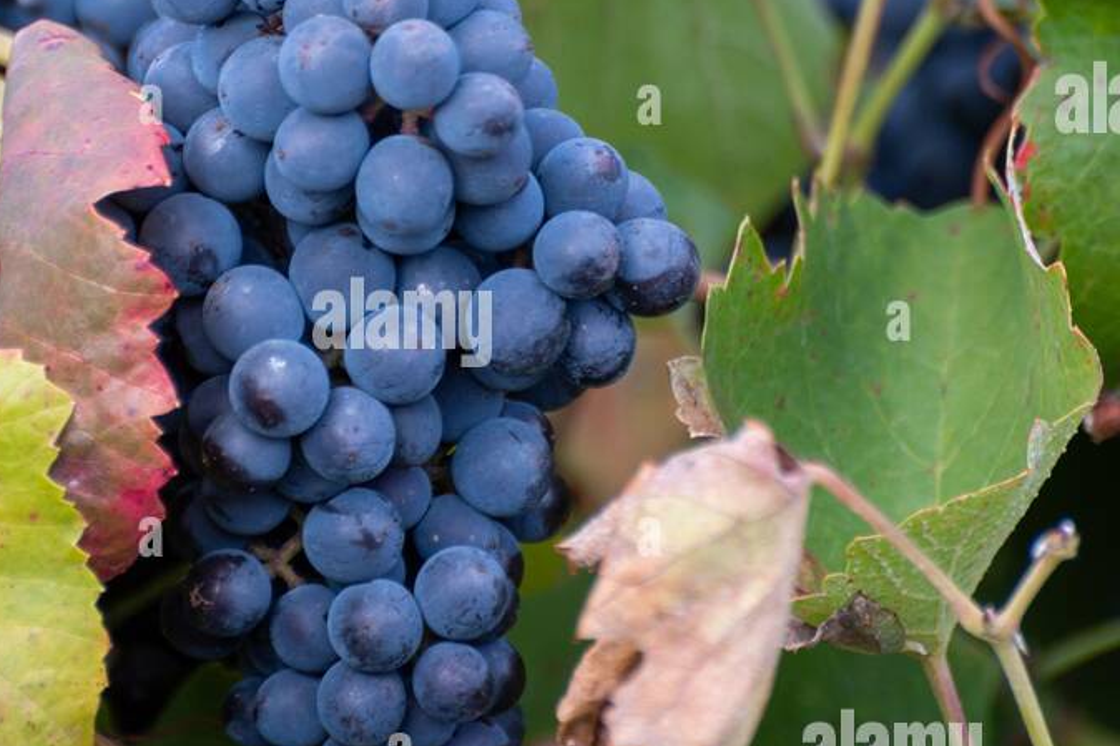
1. How far is the wilted leaf located at (x=85, y=279) from me, looking through this camera?
44.8cm
2. Depth to the bunch of grapes located at (x=371, y=359), please.
44.3cm
3. What's the length of the vector from the wilted leaf located at (x=85, y=279) to the green stem located at (x=859, y=45)?
18.5cm
